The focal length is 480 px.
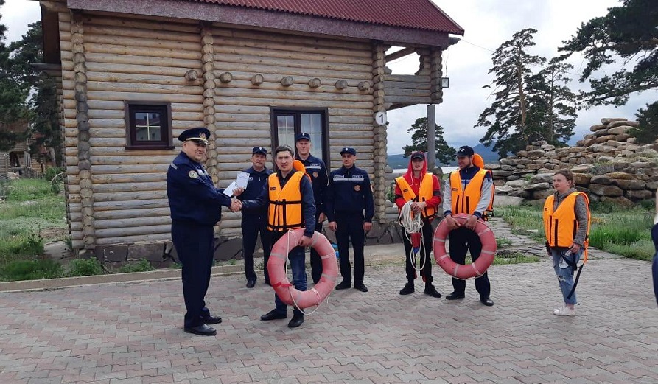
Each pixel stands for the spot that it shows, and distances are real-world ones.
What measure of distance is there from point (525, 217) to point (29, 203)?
1915 cm

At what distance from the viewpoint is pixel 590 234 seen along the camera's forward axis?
34.2 feet

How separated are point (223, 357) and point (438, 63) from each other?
350 inches

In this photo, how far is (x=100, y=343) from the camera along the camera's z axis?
4.63 m

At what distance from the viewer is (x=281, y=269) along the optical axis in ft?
16.7

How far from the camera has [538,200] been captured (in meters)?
18.0

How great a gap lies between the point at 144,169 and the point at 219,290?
3.13 meters

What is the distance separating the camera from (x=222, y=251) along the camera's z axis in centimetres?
921

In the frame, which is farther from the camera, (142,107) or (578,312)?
(142,107)

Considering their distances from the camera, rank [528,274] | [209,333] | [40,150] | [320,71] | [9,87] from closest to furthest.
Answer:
[209,333], [528,274], [320,71], [9,87], [40,150]

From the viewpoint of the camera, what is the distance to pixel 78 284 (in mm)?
7082

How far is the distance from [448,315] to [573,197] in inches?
75.8

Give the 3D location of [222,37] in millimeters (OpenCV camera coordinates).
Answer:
(-2008, -2914, 9086)

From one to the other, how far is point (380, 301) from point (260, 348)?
2.10 metres

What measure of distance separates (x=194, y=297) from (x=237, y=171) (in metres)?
4.69

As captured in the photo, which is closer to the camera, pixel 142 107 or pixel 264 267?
pixel 264 267

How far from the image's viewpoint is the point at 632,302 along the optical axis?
19.5ft

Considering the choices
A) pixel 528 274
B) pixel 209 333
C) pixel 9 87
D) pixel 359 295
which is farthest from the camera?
pixel 9 87

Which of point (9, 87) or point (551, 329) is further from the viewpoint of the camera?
point (9, 87)

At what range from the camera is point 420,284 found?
7.04 meters

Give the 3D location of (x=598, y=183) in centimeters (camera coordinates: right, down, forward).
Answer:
(921, -30, 1639)

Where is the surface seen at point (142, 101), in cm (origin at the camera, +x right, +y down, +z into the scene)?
(-328, -160, 846)

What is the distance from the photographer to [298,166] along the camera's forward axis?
5691 millimetres
